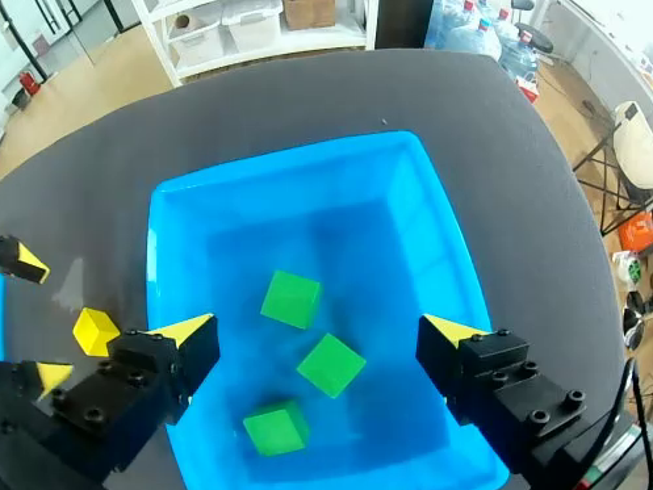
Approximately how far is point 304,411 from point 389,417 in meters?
0.059

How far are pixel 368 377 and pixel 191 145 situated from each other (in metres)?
0.266

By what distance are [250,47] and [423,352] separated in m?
1.488

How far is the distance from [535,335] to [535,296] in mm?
35

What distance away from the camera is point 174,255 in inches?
6.23

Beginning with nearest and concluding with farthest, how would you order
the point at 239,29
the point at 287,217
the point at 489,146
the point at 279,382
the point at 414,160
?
1. the point at 414,160
2. the point at 279,382
3. the point at 287,217
4. the point at 489,146
5. the point at 239,29

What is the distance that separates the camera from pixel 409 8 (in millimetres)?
1005

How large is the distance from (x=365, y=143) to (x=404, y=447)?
207 mm

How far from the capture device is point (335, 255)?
202 millimetres

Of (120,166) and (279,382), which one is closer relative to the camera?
(279,382)

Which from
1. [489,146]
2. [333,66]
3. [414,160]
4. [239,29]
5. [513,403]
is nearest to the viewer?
[513,403]

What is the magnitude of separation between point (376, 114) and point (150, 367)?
0.880 ft

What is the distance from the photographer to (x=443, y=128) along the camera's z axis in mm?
243

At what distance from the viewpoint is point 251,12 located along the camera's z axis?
0.909 metres

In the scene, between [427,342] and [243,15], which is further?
[243,15]

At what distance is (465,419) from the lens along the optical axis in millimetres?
72

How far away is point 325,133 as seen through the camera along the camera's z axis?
0.244 meters

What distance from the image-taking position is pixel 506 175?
224 millimetres

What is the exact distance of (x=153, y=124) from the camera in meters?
0.264

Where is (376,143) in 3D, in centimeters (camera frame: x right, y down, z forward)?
(2.9, -5.9, 15.3)

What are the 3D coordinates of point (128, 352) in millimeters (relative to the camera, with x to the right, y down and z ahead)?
(-60, 34, 64)

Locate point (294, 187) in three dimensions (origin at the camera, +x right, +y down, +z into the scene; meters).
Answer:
(-0.020, -0.037, 0.174)

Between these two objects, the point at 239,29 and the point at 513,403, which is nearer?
the point at 513,403
